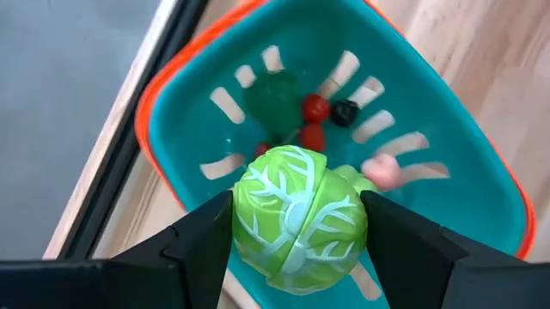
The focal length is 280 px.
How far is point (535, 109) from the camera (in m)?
0.252
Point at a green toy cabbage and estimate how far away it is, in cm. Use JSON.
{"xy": [301, 215], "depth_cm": 8.8}
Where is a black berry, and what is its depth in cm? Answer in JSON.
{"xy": [345, 112], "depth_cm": 24.0}
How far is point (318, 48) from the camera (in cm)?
21.9
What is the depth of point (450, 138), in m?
0.174
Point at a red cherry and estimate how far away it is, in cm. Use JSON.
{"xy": [315, 107], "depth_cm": 23.8}
